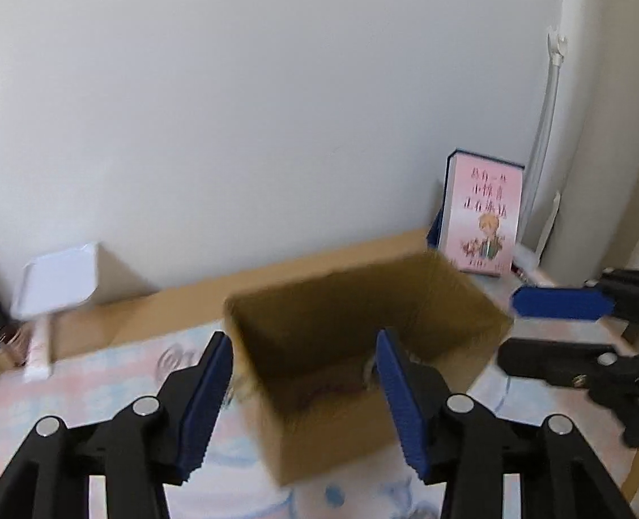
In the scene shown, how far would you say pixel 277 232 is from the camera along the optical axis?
17.35 inches

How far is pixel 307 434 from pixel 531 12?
721mm

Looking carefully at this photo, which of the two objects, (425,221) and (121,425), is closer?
(121,425)

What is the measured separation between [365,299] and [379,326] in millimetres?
47

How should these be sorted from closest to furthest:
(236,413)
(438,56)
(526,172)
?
(236,413) < (438,56) < (526,172)

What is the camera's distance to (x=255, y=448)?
244mm

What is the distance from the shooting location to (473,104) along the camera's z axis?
483 millimetres

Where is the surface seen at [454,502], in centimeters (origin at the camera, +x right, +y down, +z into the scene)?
(2.5, 4.4, 4.9)

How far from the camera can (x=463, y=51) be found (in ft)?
1.368

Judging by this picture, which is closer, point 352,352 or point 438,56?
point 352,352

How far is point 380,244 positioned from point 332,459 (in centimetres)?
34.4

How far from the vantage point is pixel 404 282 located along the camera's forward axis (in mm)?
284

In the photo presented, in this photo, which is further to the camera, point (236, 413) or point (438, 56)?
point (438, 56)

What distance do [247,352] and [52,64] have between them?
12.26 inches

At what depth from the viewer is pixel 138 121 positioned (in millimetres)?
285

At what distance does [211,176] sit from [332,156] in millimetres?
152

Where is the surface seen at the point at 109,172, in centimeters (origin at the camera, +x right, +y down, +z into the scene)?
(-21.0, -8.7, 29.6)

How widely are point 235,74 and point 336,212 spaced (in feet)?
0.750

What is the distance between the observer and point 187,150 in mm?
328

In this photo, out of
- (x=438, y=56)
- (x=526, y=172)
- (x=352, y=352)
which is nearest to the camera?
(x=352, y=352)

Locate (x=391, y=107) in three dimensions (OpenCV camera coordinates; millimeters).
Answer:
(95, -197, 418)

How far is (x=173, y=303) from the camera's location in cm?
37.0

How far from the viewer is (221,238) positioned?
1.330 feet
